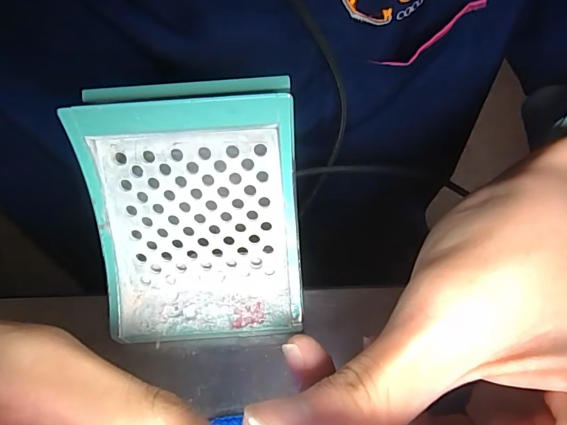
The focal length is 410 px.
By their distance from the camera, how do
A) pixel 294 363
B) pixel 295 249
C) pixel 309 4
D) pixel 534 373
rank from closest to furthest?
1. pixel 534 373
2. pixel 294 363
3. pixel 295 249
4. pixel 309 4

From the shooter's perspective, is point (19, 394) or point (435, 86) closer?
point (19, 394)

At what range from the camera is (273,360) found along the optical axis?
157 mm

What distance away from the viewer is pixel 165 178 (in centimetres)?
14.7

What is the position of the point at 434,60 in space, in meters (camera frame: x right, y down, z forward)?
(0.104, -0.105, 0.279)

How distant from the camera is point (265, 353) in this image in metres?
0.159

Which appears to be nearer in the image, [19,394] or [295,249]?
[19,394]

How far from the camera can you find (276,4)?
0.707 ft

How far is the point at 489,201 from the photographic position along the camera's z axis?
12.4 cm

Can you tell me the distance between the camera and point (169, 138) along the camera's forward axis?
0.141m

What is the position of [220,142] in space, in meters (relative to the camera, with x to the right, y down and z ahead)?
(-0.022, -0.025, 0.143)

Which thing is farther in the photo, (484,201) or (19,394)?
(484,201)

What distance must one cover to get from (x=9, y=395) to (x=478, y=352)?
0.109 m

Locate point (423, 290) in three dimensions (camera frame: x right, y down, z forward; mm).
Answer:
(36, 20, 106)

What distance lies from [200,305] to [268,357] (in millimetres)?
33

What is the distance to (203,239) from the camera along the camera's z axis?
0.157 metres

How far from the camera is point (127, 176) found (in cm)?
14.6

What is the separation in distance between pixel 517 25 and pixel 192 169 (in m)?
0.238

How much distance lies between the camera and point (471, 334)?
0.100 m

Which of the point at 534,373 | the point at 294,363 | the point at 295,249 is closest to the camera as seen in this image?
the point at 534,373

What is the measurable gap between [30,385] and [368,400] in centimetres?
7.8

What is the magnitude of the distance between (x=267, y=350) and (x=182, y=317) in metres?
0.036

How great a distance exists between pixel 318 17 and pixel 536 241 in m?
0.175
